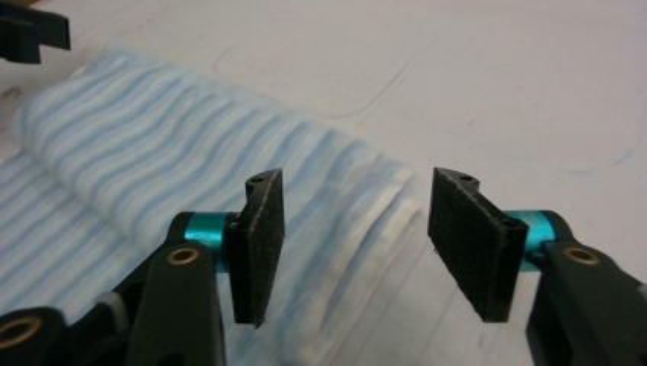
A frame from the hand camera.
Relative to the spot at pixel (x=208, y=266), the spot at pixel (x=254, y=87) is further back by 17.0 cm.
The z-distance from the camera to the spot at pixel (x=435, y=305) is 13.2 cm.
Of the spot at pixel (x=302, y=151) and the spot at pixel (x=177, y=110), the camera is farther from the spot at pixel (x=177, y=110).
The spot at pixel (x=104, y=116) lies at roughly 23.5 cm from the camera.
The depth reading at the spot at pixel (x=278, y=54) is 25.9 cm.
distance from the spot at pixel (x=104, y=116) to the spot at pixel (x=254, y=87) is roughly 10.9 cm
